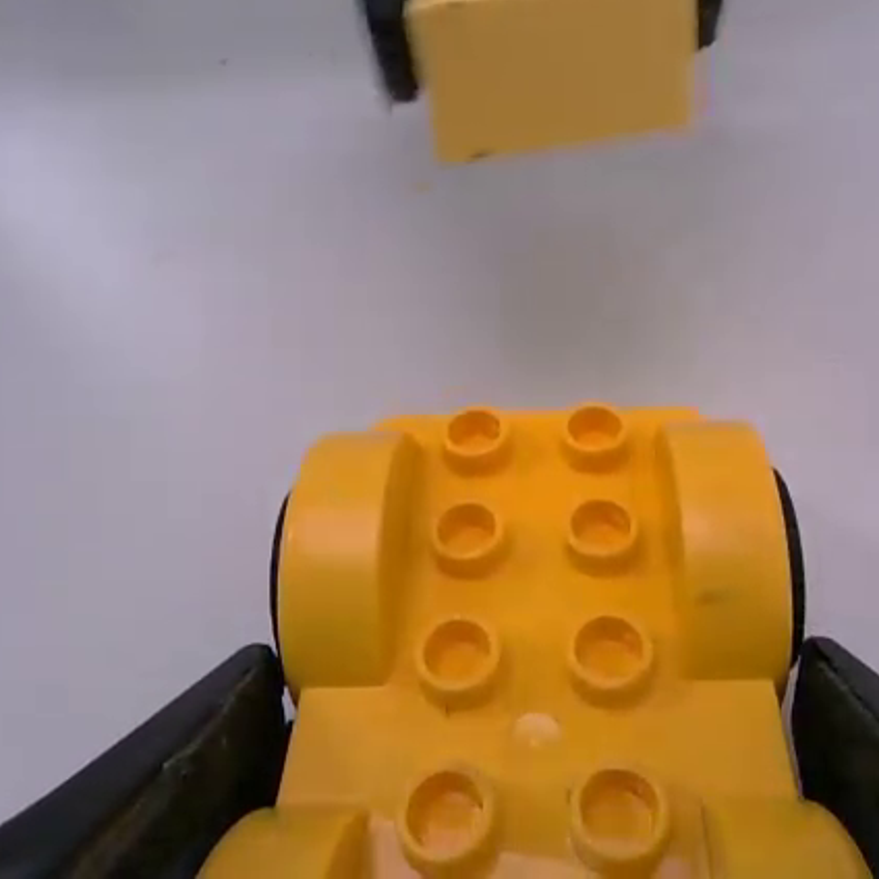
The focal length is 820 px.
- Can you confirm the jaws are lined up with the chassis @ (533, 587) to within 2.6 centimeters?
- yep
